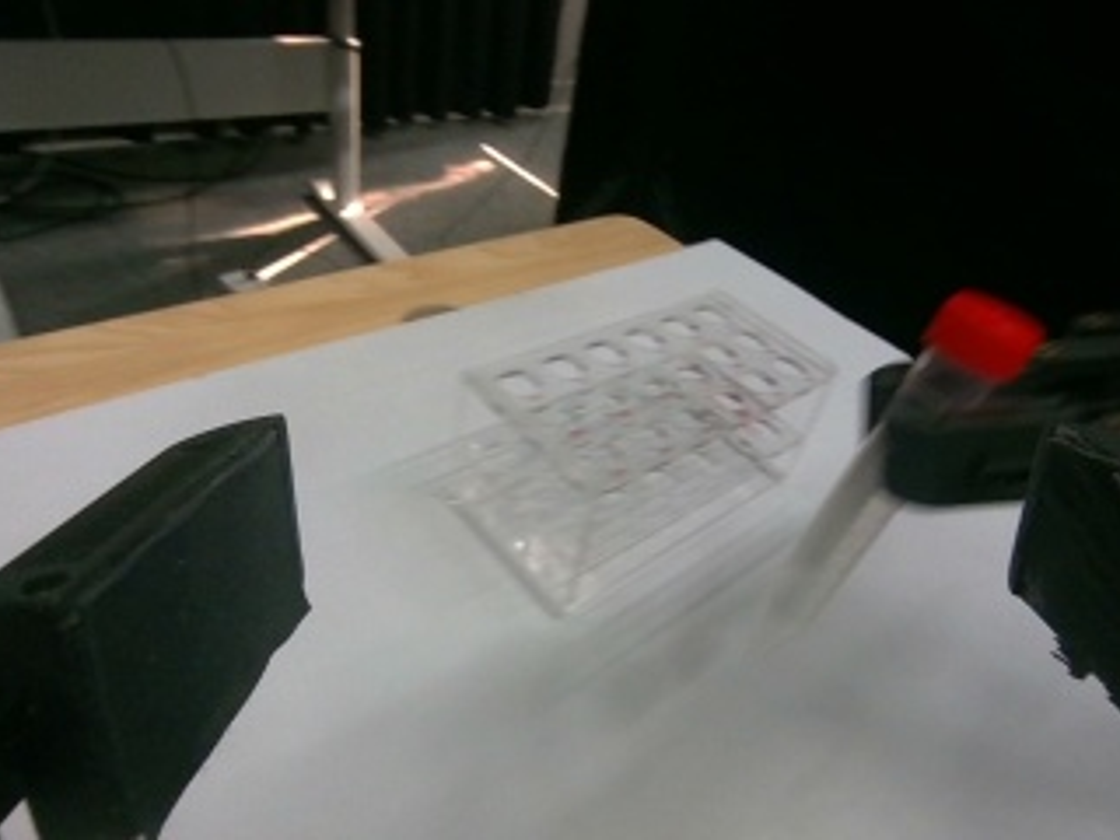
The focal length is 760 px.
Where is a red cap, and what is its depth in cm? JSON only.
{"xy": [988, 337], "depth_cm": 16.2}
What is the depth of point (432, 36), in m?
2.186
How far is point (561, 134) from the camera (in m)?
2.504
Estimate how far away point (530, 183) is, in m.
2.149
